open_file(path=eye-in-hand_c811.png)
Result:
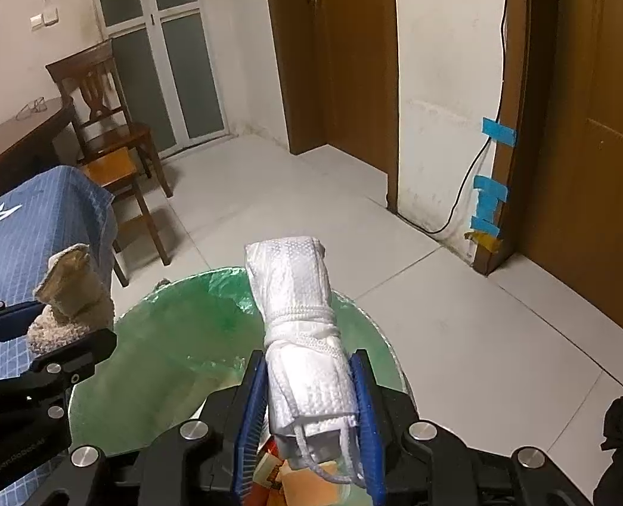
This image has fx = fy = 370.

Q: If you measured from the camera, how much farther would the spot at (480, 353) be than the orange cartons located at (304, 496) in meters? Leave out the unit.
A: 0.76
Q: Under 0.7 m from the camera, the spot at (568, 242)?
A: No
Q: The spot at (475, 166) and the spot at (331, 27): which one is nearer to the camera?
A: spot at (475, 166)
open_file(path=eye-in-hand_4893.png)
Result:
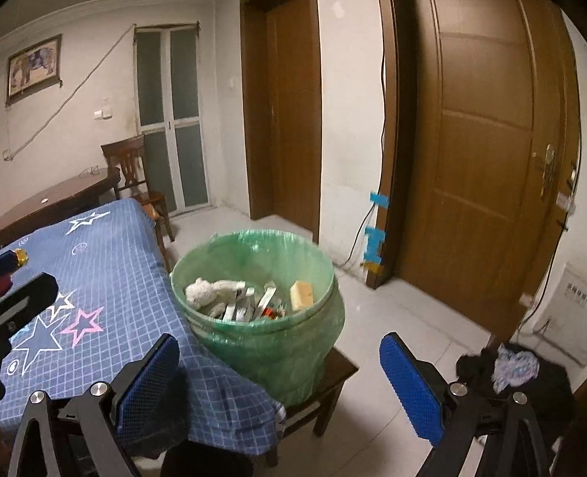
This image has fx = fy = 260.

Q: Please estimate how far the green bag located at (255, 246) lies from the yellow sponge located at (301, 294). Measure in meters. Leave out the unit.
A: 0.12
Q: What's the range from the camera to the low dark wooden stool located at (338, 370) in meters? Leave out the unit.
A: 0.47
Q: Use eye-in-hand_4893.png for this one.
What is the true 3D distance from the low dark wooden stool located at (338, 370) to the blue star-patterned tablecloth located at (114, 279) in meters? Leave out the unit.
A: 0.45
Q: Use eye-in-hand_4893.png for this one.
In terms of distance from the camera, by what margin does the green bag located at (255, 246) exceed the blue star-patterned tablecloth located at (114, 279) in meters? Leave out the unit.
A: 0.18
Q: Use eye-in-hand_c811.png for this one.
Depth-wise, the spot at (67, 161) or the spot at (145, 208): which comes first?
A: spot at (145, 208)
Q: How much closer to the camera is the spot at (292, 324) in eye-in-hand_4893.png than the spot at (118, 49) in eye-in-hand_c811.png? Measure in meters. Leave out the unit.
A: 1.56
